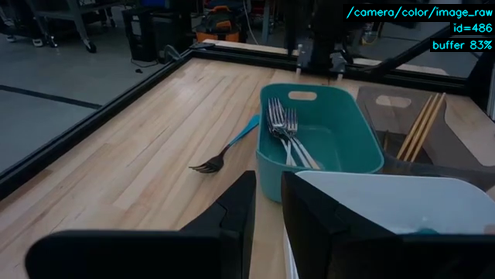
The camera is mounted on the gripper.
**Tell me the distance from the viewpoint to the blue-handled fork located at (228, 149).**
around 40.9 cm

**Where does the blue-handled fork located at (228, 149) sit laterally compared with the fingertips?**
left: 4.5 cm

